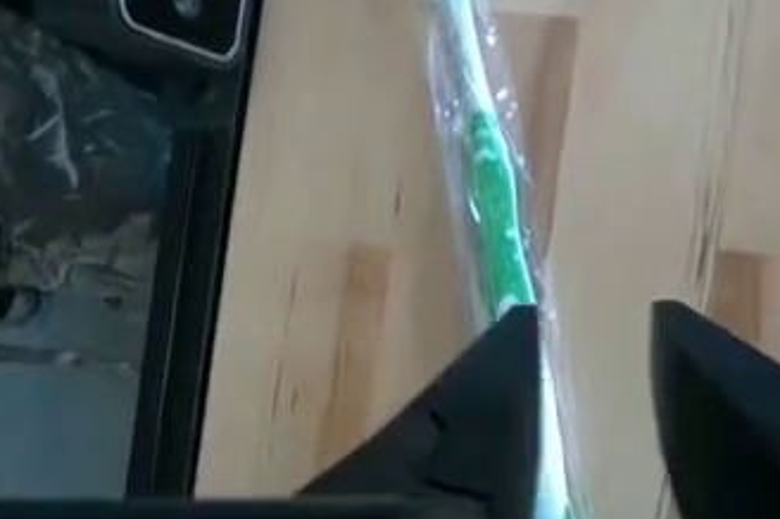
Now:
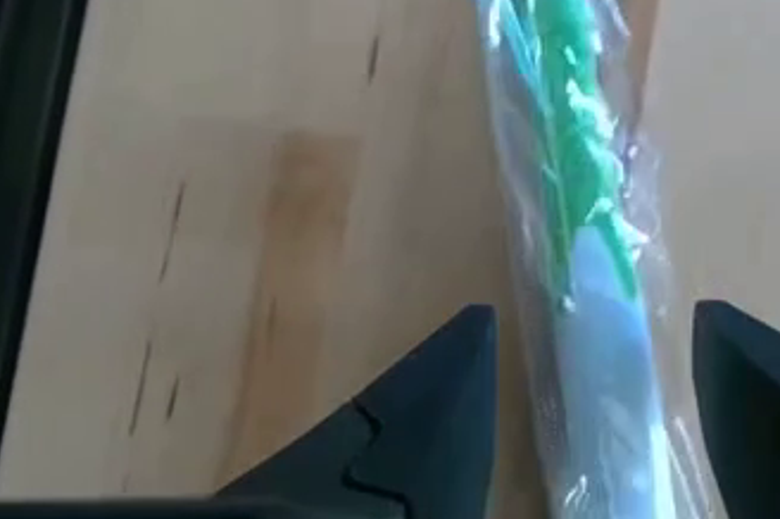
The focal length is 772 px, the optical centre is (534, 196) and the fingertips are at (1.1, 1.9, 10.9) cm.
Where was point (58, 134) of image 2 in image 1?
[224, 245]
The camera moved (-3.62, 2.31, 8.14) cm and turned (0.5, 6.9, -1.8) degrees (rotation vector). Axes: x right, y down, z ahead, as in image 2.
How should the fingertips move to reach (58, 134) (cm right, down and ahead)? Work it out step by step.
Same point in image 1: (224, 245)
Lens distortion: small
Without the rotation = (224, 245) rotated by (-0.5, -6.9, 1.8) degrees = (108, 243)
Parallax in y = 243 - 134 = 109 px
Pixels from centre = 243 - 196 = 47 px
Depth = (focal length · move down - pixels from centre · move ahead) / parallax = (772 · 2.31 - 47 · 8.14) / 109 = (1783.32 - 382.58) / 109 = 1400.74 / 109 = 12.9 cm
Right of the camera = (x - centre x) · depth / focal length = (58 - 534) · 12.9 / 772 = -8.0 cm
Down from the camera = (y - centre y) · depth / focal length = (134 - 196) · 12.9 / 772 = -1.0 cm
Offset = (right, down, depth) - fingertips = (-8.0, -1.0, 12.9) - (1.1, 1.9, 10.9) = (-9.1, -2.9, 2.0) cm
Would the fingertips close on that exact spot? no
